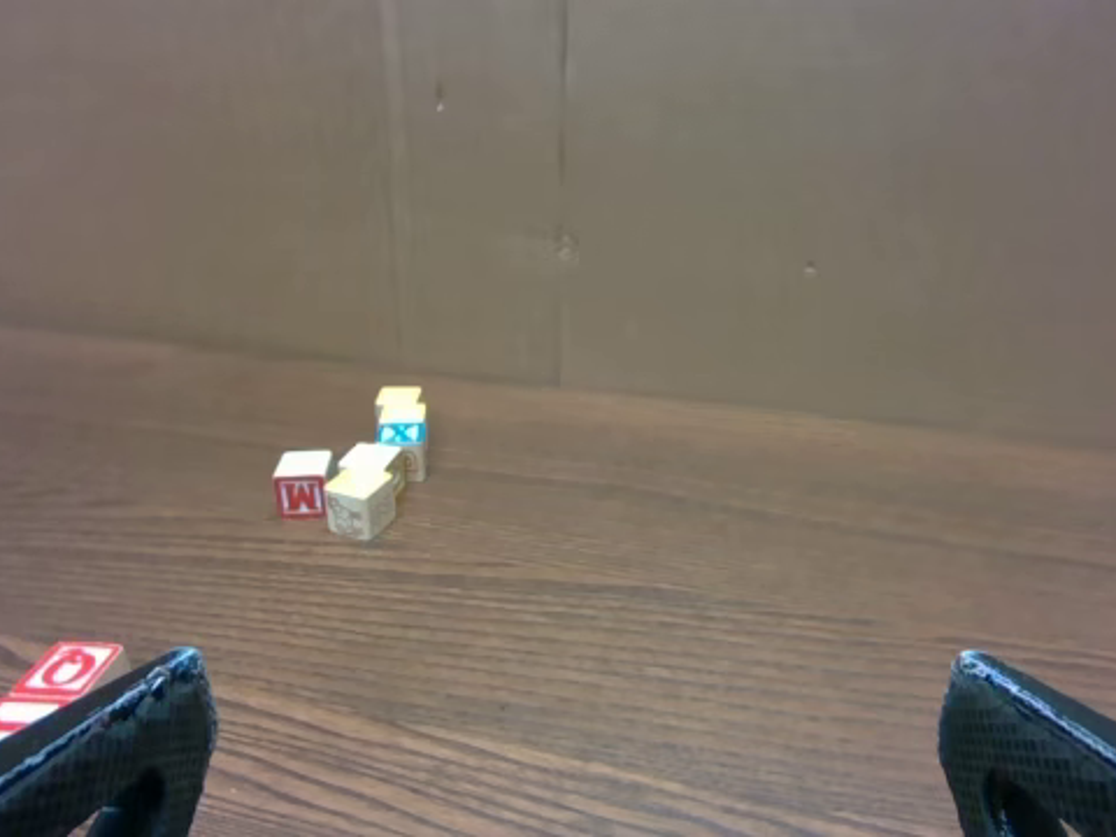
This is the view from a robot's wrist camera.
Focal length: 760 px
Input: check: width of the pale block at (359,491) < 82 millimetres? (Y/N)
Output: Y
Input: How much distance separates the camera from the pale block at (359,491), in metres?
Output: around 0.434 metres
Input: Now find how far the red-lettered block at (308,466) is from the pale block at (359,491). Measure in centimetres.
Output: around 4.9 centimetres
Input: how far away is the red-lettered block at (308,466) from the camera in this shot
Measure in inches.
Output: around 18.1 inches
